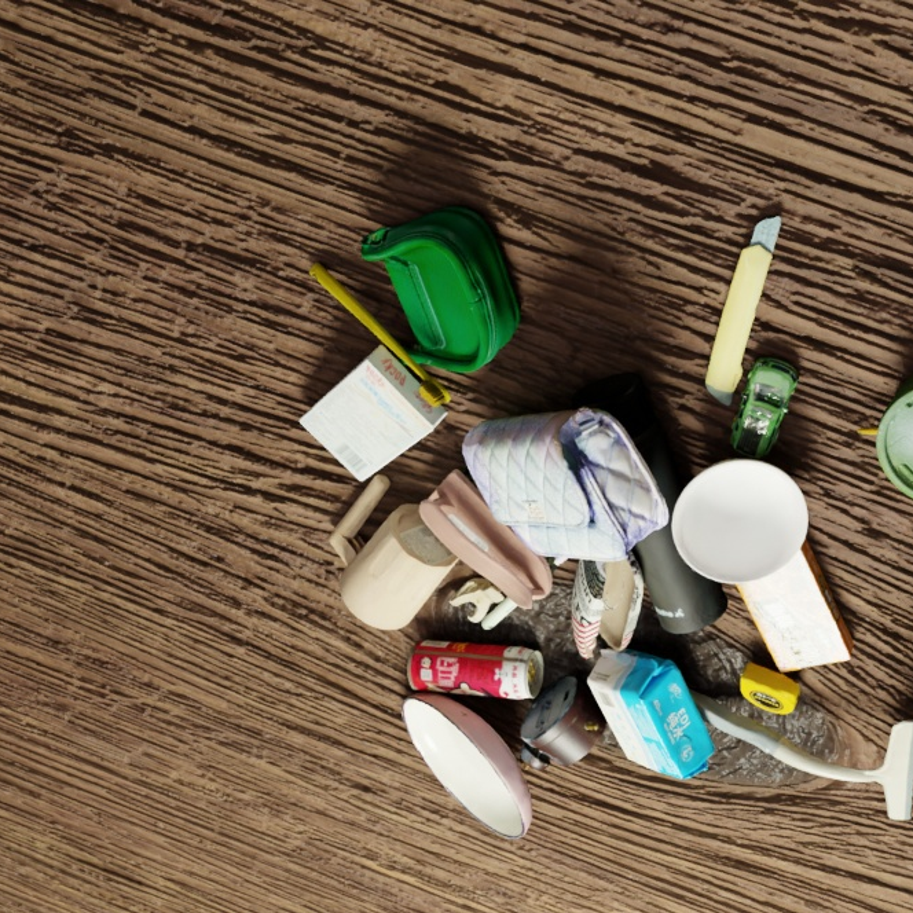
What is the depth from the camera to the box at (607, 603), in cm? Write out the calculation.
Opposite edges: (588, 560), (588, 661)
Real size across the view: about 9.6 cm
Size in the image = 661 - 560 = 101 px
Focal length: about 1260 px
Distance from the camera = focal length * real size / size in the image = 1260 * 9.6 / 101 = 119.8 cm
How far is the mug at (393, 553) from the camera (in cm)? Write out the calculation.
Opposite edges: (419, 508), (340, 598)
Real size across the view: about 11.8 cm
Size in the image = sqrt((419 - 340)^2 + (598 - 508)^2) = 120 px
Distance from the camera = focal length * real size / size in the image = 1260 * 11.8 / 120 = 123.9 cm
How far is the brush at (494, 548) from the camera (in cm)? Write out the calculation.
Opposite edges: (436, 488), (539, 600)
Real size across the view: about 14.5 cm
Size in the image = sqrt((539 - 436)^2 + (600 - 488)^2) = 152 px
Distance from the camera = focal length * real size / size in the image = 1260 * 14.5 / 152 = 120.2 cm
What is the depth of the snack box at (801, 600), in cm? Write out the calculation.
Opposite edges: (795, 554), (845, 661)
Real size across the view: about 11.1 cm
Size in the image = sqrt((845 - 795)^2 + (661 - 554)^2) = 118 px
Distance from the camera = focal length * real size / size in the image = 1260 * 11.1 / 118 = 118.5 cm
